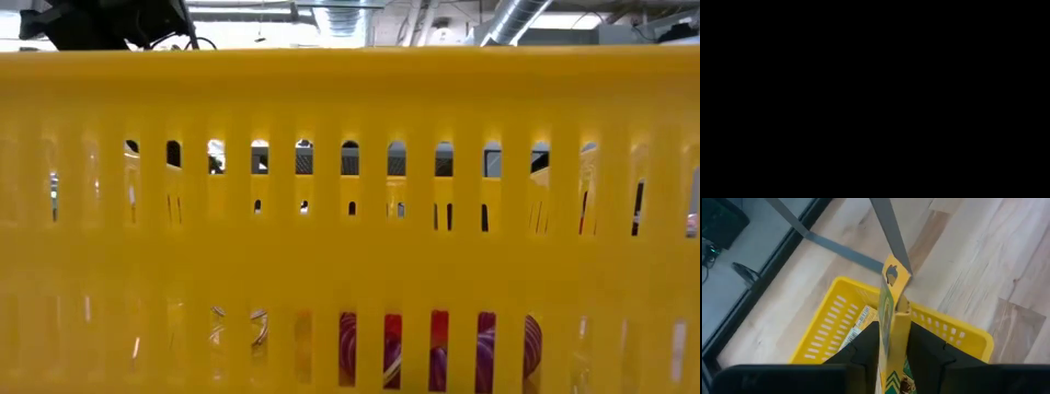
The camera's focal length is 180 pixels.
Aligning with the crayon box seen at (x=892, y=314). Lateral correction? Vertical correction? Tell me briefly. Answer: 0.3 cm to the left and 2.2 cm up, roughly.
